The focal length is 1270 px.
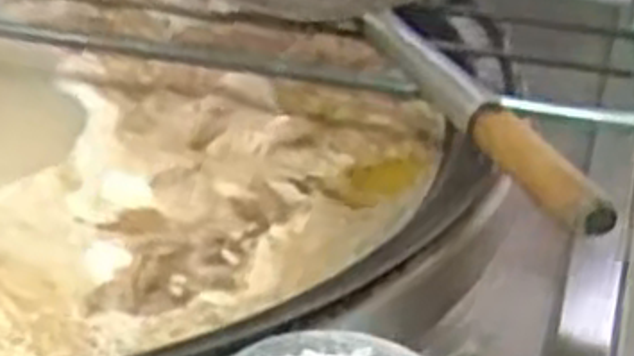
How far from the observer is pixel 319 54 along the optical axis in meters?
0.895

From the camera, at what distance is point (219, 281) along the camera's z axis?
81.0cm

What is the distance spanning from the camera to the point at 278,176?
881 millimetres

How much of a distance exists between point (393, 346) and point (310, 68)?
0.247 m

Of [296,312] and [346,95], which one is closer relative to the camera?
[296,312]

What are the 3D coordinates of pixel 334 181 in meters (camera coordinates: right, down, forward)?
(0.012, 0.002, 0.871)

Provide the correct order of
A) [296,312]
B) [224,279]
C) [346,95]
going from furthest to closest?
[346,95] → [224,279] → [296,312]

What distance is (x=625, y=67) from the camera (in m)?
0.807

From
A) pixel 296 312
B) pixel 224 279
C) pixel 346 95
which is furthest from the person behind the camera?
pixel 346 95

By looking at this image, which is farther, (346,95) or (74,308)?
(346,95)

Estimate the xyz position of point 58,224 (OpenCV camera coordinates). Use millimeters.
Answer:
(-175, 31, 853)

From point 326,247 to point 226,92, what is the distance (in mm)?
156

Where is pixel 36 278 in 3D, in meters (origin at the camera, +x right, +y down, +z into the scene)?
(-0.180, 0.064, 0.811)

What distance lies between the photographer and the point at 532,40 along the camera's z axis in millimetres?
825

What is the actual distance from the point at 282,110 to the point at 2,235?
221 mm

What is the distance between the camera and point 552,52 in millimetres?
823

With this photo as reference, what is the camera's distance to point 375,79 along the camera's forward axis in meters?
0.875

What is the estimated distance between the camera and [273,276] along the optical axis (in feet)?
2.660

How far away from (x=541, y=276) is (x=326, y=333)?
162 millimetres

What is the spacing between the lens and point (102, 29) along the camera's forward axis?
980 millimetres

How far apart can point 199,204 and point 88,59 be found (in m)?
0.176

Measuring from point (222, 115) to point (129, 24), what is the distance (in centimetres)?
12.5
